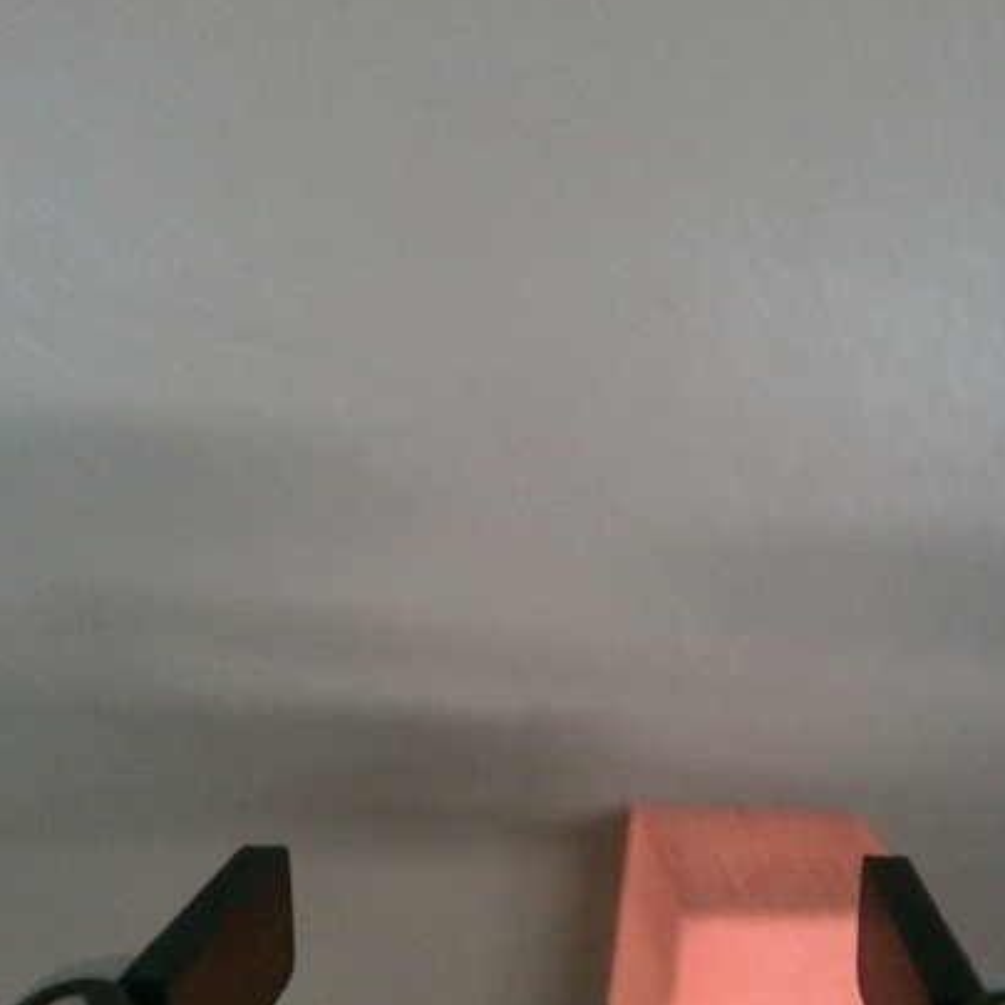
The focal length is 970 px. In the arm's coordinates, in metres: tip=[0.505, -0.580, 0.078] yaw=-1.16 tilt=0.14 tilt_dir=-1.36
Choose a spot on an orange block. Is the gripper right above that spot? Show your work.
Orange block: at (740, 983)
Spot straight below the gripper: (552, 755)
Gap right in the picture ≈ 0.035 m
Gap up in the picture ≈ -0.034 m
Picture right, in the arm's axes = (cos(yaw), sin(yaw)) = (cos(-1.16), sin(-1.16)) = (0.399, -0.917)
Picture up, in the arm's axes = (-sin(yaw), cos(yaw)) = (0.917, 0.399)
Move = gap right × picture right + gap up × picture up = 0.035 × (0.399, -0.917) + (-0.034) × (0.917, 0.399) = (-0.017, -0.046) m
Target = tip + move = (0.505, -0.580) + (-0.017, -0.046) = (0.488, -0.626) m
Length of the move = √((-0.017)² + (-0.046)²) = 0.049 m
Lined up (within 0.02 m)? 0.049 ≥ 0.02, so no
